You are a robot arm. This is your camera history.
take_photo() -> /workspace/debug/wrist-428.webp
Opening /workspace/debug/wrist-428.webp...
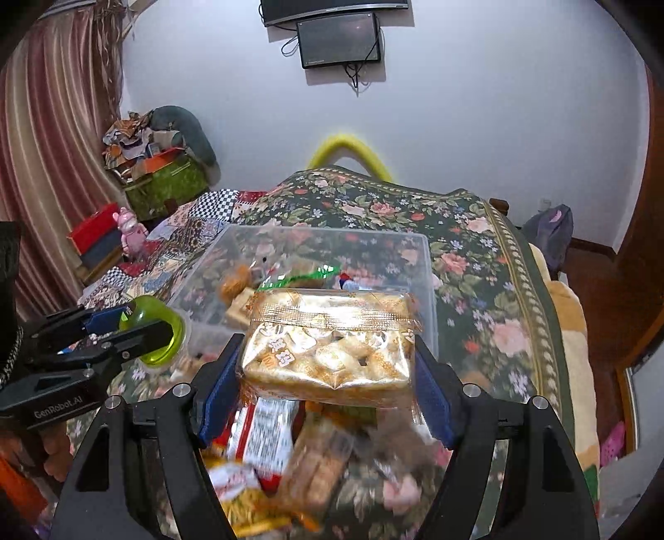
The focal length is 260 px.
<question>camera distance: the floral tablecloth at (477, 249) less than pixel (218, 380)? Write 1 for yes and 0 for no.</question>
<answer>0</answer>
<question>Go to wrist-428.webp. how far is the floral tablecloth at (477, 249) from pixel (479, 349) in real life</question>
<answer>It's about 21.3 cm.</answer>
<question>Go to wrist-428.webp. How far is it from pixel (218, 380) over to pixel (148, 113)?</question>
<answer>About 198.4 cm, straight-line.</answer>
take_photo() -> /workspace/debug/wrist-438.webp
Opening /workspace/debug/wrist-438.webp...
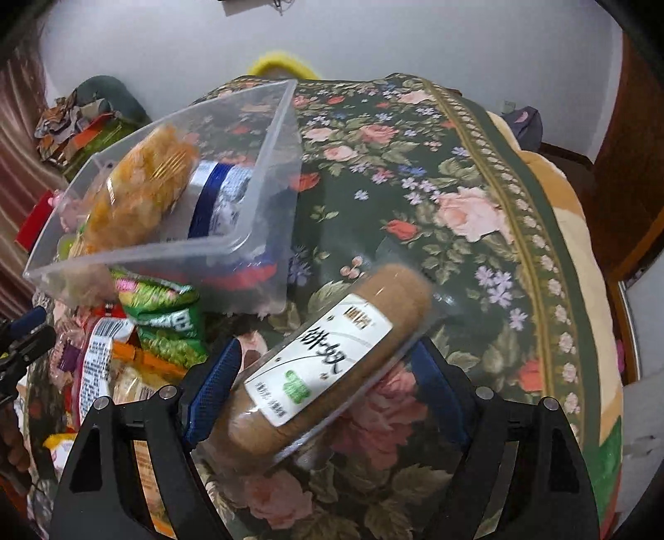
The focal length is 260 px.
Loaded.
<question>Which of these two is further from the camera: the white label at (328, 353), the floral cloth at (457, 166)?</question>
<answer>I think the floral cloth.</answer>
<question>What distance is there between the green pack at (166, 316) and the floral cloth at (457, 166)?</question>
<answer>roughly 24.1 cm</answer>
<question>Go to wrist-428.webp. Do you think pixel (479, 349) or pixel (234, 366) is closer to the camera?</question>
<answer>Should be pixel (234, 366).</answer>
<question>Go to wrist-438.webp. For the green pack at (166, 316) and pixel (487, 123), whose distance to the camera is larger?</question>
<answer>Probably pixel (487, 123).</answer>
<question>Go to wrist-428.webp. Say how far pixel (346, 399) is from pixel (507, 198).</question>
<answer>Roughly 159.8 cm.</answer>
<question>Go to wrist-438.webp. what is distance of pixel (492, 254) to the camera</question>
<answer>The depth is 13.7 cm.</answer>
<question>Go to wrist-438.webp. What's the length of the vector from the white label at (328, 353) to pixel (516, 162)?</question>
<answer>Just about 25.3 cm.</answer>
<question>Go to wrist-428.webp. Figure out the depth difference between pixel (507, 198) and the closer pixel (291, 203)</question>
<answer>by 66.4 cm</answer>
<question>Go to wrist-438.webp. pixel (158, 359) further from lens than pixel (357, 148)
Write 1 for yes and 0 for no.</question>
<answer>0</answer>
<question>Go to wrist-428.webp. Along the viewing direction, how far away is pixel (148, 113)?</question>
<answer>118.9 cm.</answer>
